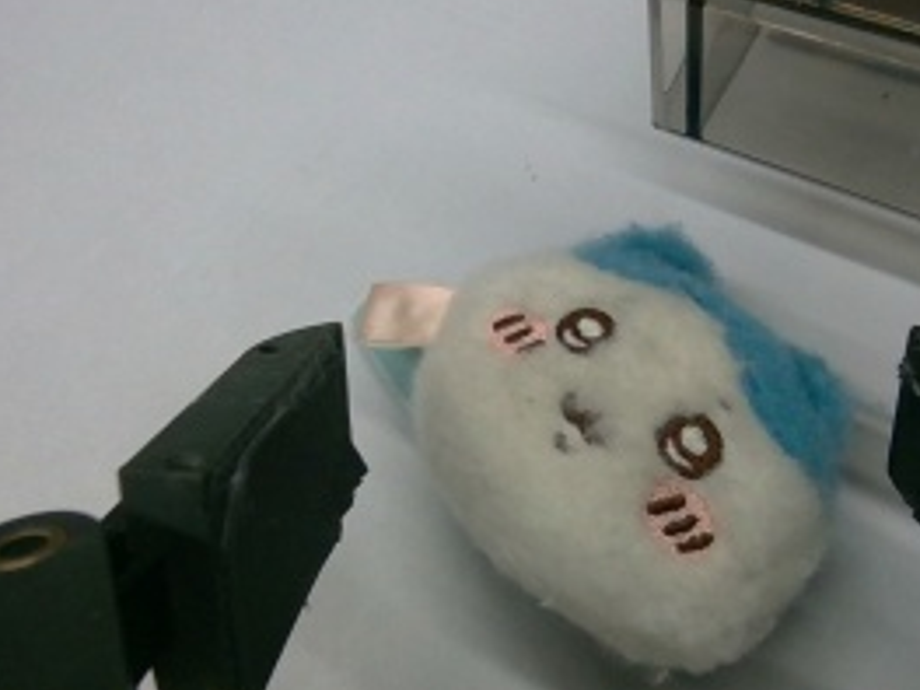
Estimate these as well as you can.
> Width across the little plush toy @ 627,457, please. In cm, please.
6.3 cm
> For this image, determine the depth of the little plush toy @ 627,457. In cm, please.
9.4 cm
